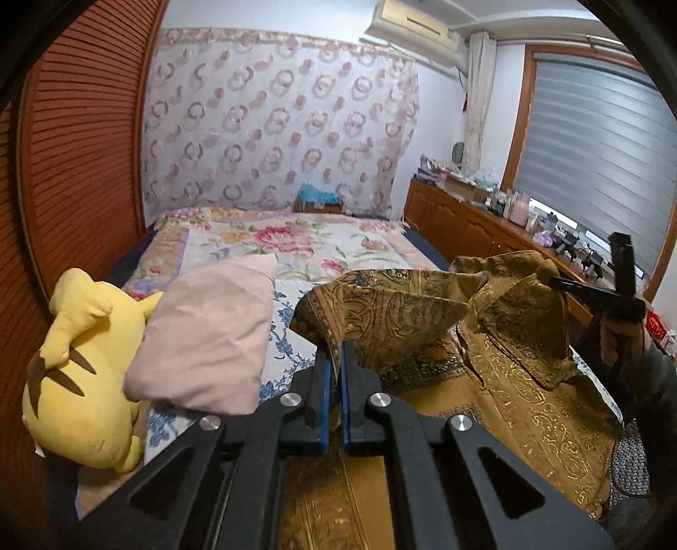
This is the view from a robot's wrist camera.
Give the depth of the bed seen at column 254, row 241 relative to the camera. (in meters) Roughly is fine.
Around 1.09 meters

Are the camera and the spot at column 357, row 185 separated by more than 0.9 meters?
Yep

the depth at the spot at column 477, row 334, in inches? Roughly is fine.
Around 14 inches

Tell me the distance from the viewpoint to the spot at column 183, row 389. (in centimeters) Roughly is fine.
Around 18 centimeters

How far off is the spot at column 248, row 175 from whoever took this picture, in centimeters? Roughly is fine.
Around 180 centimeters

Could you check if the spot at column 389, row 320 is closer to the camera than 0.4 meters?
Yep

